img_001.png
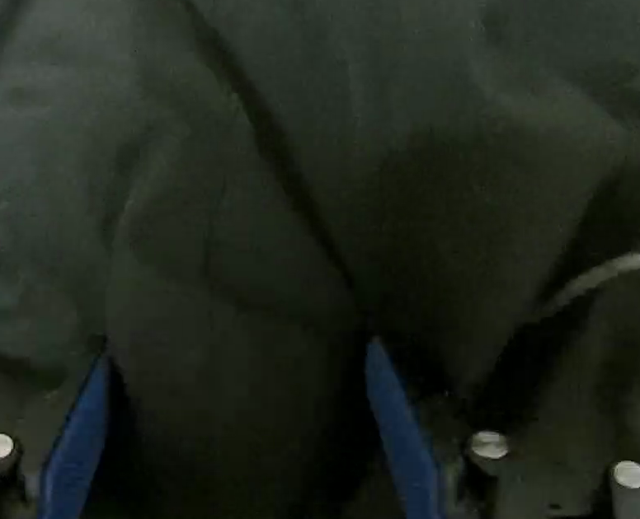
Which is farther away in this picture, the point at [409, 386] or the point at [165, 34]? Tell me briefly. The point at [165, 34] lies farther out.
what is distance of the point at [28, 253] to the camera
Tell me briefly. About 117 mm from the camera.
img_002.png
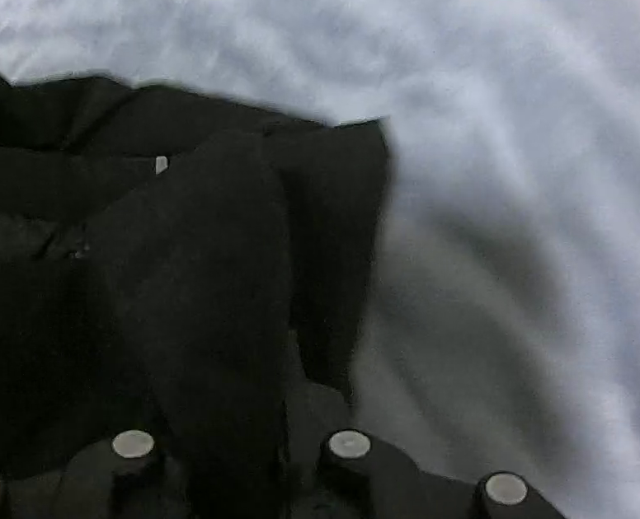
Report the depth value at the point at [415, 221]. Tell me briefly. Roughly 230 mm.
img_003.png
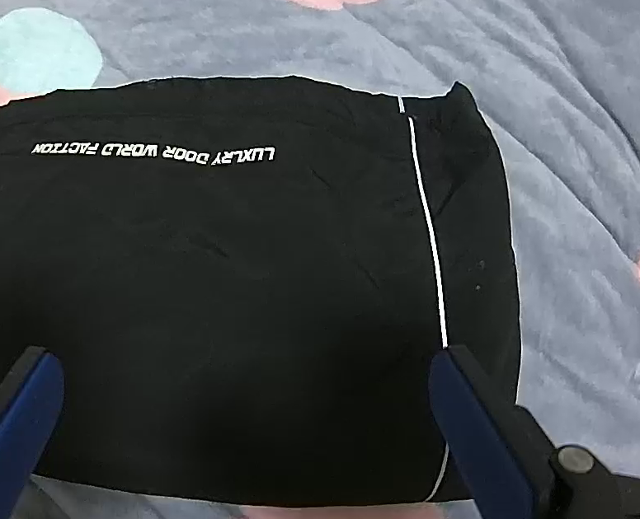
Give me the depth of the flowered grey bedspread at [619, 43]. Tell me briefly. The flowered grey bedspread at [619, 43] sits about 441 mm away.
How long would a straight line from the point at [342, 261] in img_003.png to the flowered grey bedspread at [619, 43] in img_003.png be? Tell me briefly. They're about 414 mm apart.
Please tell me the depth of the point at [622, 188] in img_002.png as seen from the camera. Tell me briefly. Close to 220 mm.
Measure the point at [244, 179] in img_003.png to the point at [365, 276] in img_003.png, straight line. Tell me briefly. That's roughly 94 mm.
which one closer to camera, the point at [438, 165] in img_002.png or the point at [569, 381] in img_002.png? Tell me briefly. The point at [569, 381] in img_002.png is closest.
